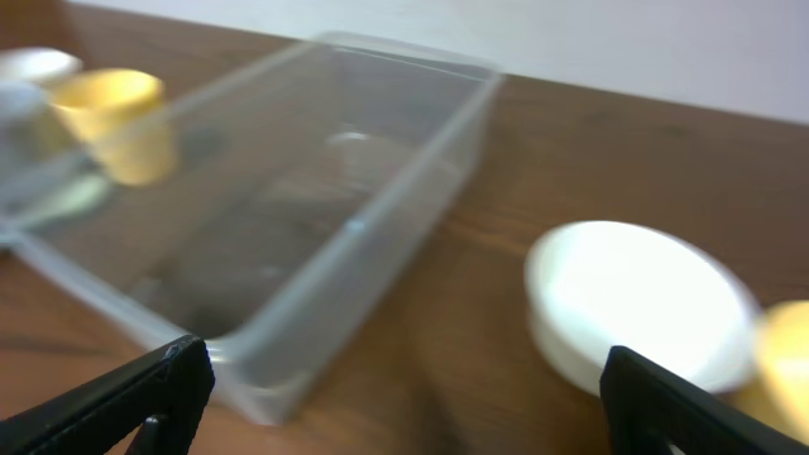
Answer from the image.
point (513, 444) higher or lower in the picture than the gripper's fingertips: lower
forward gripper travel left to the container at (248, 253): 0.207 m
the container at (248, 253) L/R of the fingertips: left
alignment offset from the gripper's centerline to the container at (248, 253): 0.120 m to the left, 0.080 m down
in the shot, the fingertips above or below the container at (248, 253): below
